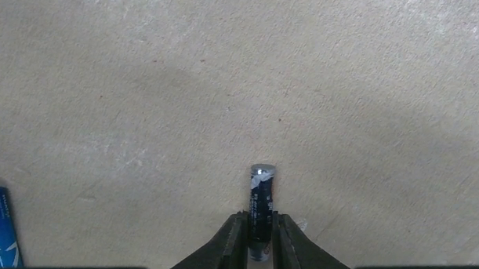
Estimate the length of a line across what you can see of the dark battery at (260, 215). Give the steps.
True size: about 4.4 cm
Endpoints: (259, 261), (263, 164)
Size in pixels = sqrt((263 - 259)^2 + (261 - 164)^2) = 97 px
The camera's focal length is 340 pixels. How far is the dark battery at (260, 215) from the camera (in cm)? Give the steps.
Distance = focal length * true size / size in pixels = 340 * 4.4 / 97 = 15.4 cm
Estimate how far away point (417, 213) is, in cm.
15.4
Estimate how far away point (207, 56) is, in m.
0.141
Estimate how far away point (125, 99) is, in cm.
14.4
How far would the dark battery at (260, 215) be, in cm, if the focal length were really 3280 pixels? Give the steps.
Distance = focal length * true size / size in pixels = 3280 * 4.4 / 97 = 148.8 cm
